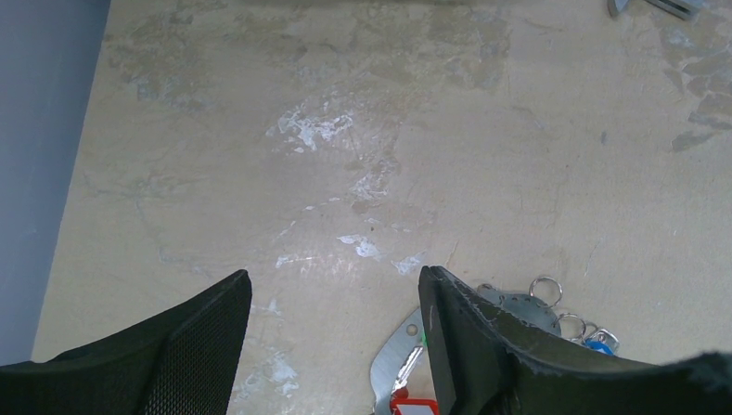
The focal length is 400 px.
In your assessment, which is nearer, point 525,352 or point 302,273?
point 525,352

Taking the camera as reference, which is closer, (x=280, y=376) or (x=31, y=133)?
(x=280, y=376)

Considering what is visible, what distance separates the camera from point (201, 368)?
0.092m

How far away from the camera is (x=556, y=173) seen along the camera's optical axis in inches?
12.90

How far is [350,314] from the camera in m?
0.327

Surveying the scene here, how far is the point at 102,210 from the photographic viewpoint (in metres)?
0.364

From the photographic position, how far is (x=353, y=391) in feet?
1.042

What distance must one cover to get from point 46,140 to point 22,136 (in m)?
0.019

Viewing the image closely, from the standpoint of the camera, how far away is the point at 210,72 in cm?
37.4

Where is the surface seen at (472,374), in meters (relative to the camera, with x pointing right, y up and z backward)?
(0.023, -0.036, -0.087)

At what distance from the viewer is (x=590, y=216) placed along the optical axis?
1.048 ft

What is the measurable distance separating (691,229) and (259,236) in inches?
13.73

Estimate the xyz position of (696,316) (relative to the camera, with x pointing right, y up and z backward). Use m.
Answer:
(0.250, -0.082, -0.301)

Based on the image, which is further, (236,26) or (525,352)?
(236,26)

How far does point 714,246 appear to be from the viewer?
0.307 meters

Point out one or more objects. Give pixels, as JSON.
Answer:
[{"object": "keyring", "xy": [408, 352]}]

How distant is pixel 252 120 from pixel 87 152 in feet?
0.542

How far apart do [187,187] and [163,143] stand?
0.164 feet
